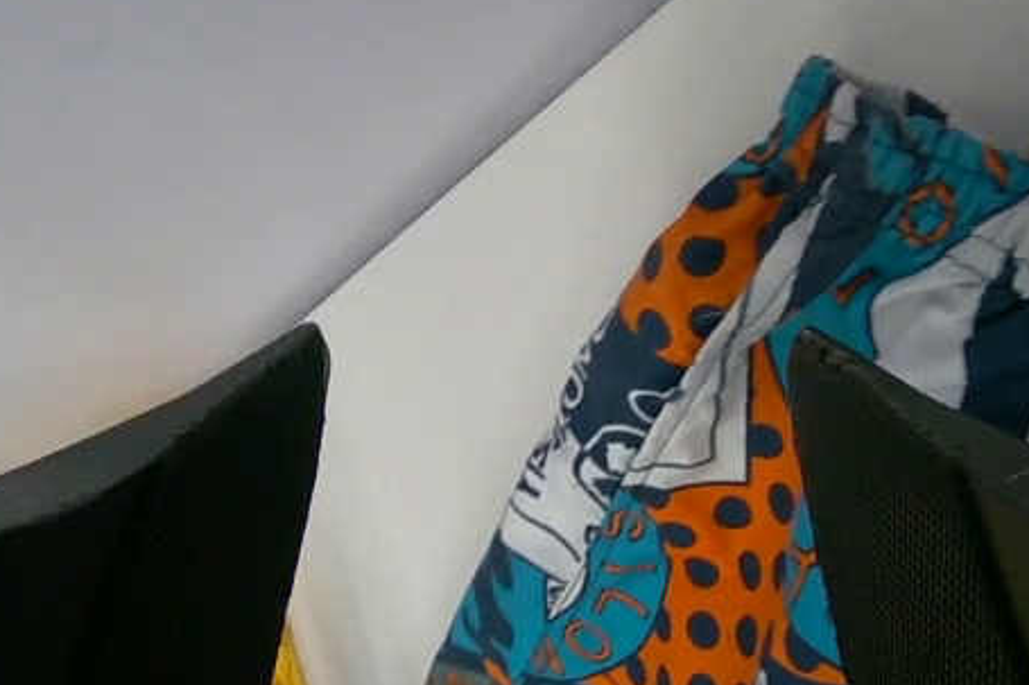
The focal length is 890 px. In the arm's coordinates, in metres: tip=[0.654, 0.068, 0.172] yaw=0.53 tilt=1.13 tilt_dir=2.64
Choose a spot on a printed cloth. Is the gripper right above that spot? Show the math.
Printed cloth: at (634, 677)
Spot straight below the gripper: (841, 338)
Gap right in the picture ≈ -0.097 m
Gap up in the picture ≈ -0.124 m
Picture right, in the arm's axes = (cos(yaw), sin(yaw)) = (cos(0.53), sin(0.53)) = (0.863, 0.506)
Picture up, in the arm's axes = (-sin(yaw), cos(yaw)) = (-0.506, 0.863)
Move = gap right × picture right + gap up × picture up = -0.097 × (0.863, 0.506) + (-0.124) × (-0.506, 0.863) = (-0.021, -0.156) m
Target = tip + move = (0.654, 0.068) + (-0.021, -0.156) = (0.633, -0.088) m
Length of the move = √((-0.021)² + (-0.156)²) = 0.157 m
Lined up (within 0.02 m)? 0.157 ≥ 0.02, so no
